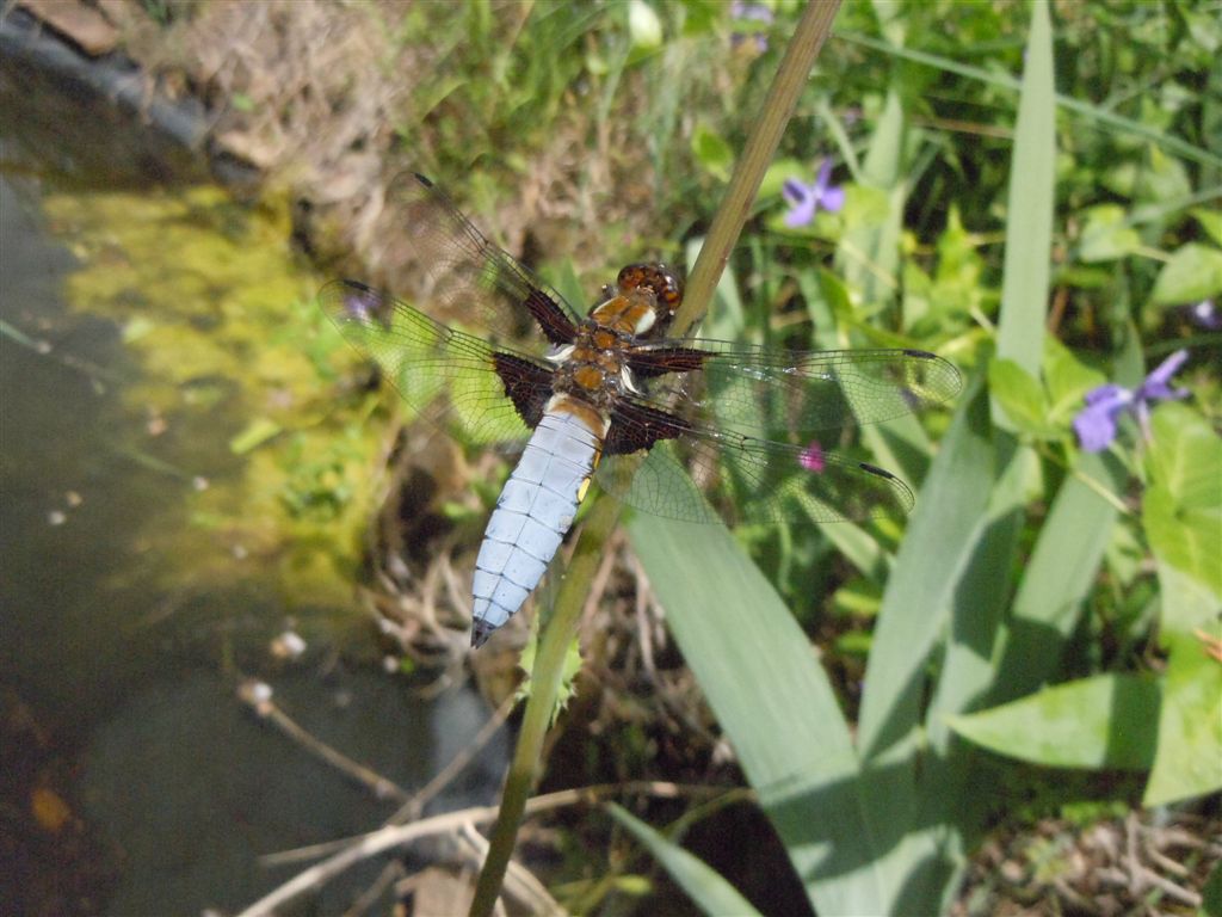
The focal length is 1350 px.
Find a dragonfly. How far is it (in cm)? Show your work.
Position in the image: (617, 399)
Endpoints: (328, 315), (911, 492)
Size in the image = √((911 − 328)² + (492 − 315)²) = 609 px
Physical size ≈ 6.9 cm
Depth = focal length × physical size / size in the image = 1350 × 6.9 / 609 = 15.3 cm
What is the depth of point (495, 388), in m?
0.156
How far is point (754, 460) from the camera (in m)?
0.153
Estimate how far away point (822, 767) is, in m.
0.162
